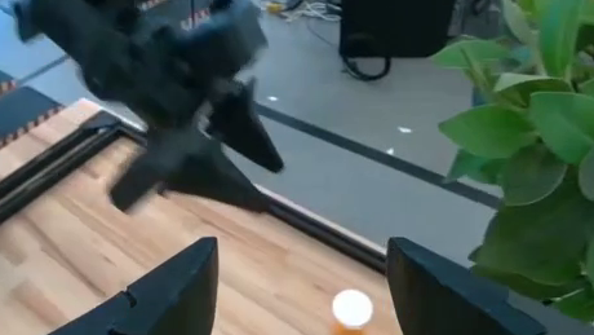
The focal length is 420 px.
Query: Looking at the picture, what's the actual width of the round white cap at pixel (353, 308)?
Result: 45 millimeters
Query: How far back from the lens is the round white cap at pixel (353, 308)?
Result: 475 millimeters
